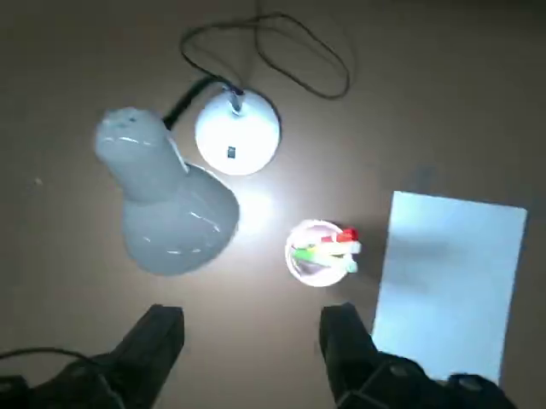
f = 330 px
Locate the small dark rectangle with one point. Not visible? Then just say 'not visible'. (x=231, y=152)
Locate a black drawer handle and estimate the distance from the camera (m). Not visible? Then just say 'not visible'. not visible
